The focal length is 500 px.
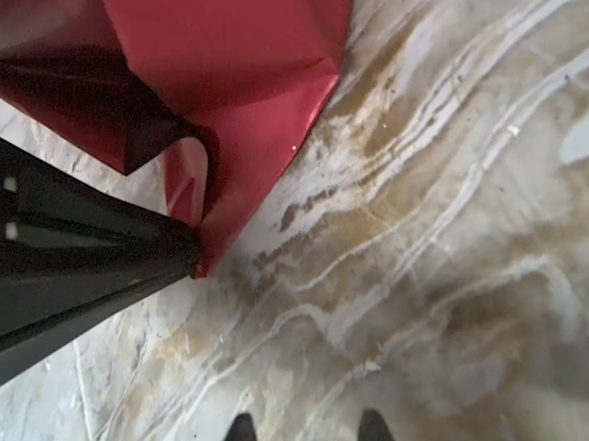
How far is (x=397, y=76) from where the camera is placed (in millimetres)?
134

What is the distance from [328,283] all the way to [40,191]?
3.85 inches

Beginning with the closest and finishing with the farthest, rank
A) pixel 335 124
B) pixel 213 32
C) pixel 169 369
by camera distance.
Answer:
pixel 213 32, pixel 335 124, pixel 169 369

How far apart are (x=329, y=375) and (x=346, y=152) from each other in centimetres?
5.8

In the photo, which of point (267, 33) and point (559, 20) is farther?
point (267, 33)

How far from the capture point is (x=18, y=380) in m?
0.286

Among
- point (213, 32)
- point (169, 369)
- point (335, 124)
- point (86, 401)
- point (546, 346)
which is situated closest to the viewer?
point (546, 346)

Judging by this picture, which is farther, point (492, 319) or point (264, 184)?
point (264, 184)

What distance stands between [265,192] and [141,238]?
0.158ft

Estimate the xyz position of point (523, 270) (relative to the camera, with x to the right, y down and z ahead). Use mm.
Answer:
(50, 10, 108)

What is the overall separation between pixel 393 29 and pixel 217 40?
5.0 centimetres

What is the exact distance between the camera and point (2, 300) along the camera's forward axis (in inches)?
5.01

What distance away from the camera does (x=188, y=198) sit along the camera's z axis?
191mm

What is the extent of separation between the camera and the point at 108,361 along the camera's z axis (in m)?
0.223

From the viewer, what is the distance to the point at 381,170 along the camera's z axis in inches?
5.32

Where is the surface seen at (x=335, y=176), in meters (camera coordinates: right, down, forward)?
(0.012, -0.013, 0.146)

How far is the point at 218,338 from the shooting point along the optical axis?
0.575 ft

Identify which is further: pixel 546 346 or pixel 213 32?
pixel 213 32

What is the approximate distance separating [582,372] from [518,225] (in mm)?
29

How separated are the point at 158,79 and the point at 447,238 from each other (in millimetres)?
85

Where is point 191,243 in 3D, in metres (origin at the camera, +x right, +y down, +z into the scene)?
(-0.037, 0.007, 0.182)

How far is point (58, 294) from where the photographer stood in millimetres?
139

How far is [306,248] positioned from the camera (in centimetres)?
15.1
